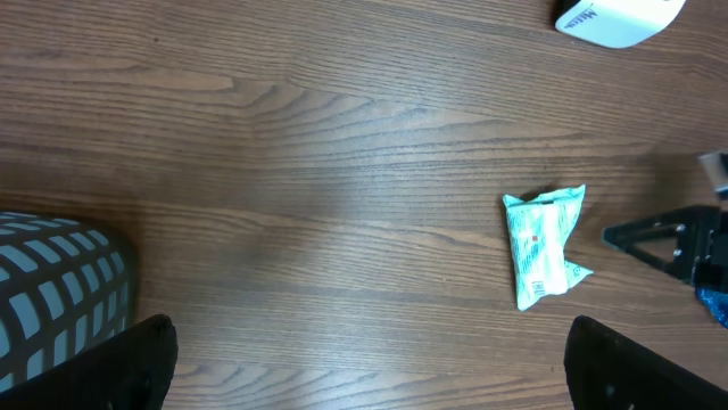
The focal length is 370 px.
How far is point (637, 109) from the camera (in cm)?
40.2
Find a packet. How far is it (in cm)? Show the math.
Pixel: (546, 245)
Opposite edges: (544, 194), (557, 293)
Size in pixels = sqrt((557 - 544)^2 + (293 - 194)^2) = 100 px
True size: about 10.6 cm
Distance = focal length * true size / size in pixels = 370 * 10.6 / 100 = 39.2 cm
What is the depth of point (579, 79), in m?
0.388
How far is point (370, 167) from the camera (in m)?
0.370
